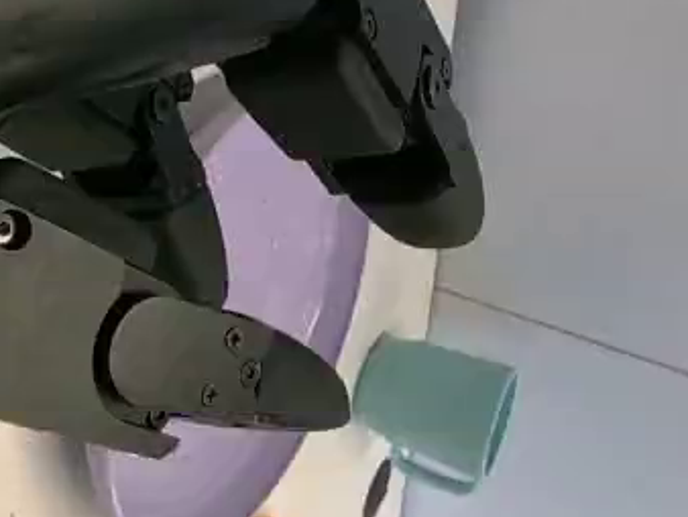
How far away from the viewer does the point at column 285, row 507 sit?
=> 478 mm
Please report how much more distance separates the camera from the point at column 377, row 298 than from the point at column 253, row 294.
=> 169 mm
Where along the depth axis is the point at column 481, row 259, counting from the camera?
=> 600 mm
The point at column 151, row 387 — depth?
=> 111 mm
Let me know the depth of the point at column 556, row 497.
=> 665 mm
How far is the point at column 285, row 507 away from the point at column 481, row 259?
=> 234 mm
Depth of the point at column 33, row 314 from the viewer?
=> 96 mm
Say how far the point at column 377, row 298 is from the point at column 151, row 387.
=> 414 mm
